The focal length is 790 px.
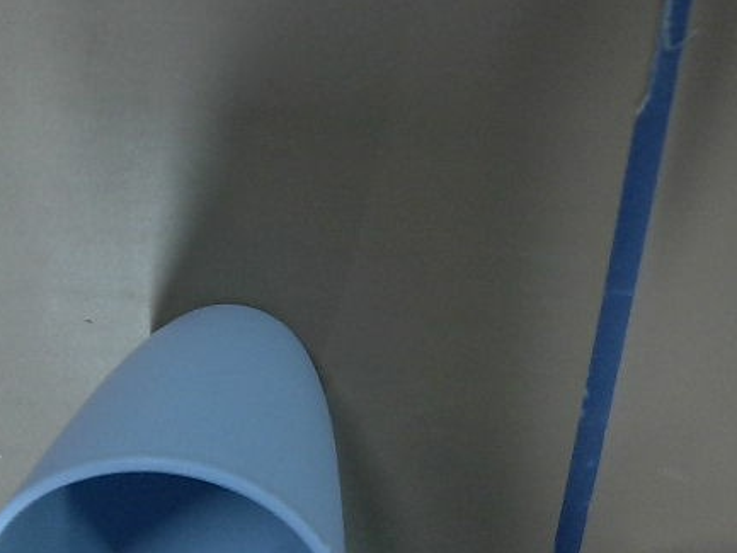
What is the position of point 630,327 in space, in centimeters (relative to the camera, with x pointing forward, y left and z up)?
(25.3, -8.3, -1.6)

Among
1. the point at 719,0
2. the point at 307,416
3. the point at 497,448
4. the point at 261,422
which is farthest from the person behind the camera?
the point at 497,448

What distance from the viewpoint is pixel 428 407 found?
0.263m

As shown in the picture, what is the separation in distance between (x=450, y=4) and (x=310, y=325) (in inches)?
4.08

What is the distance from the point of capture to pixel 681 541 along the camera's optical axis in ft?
0.932

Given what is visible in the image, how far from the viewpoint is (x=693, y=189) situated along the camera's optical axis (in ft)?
0.778

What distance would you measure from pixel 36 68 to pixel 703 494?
256 millimetres

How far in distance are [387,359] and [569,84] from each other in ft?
0.328

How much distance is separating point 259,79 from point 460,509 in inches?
6.35

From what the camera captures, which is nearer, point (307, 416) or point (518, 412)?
point (307, 416)

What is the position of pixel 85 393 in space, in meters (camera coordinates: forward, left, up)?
(0.259, 0.094, -0.039)

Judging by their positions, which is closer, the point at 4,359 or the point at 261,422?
the point at 261,422

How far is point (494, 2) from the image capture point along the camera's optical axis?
21.8 centimetres

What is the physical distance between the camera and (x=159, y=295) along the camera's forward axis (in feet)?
0.808

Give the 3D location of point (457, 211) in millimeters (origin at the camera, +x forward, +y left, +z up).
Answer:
(238, -26, 19)

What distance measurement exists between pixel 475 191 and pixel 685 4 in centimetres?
7.4

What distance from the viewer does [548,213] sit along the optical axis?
239 mm

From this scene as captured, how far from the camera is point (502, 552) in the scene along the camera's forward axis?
285mm

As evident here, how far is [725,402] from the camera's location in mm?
263

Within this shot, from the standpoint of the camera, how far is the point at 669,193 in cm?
23.7

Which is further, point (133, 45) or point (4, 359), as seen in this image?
point (4, 359)

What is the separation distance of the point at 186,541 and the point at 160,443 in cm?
9.0

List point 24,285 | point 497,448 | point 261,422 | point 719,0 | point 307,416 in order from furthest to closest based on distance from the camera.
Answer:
point 497,448 > point 24,285 > point 719,0 > point 307,416 > point 261,422
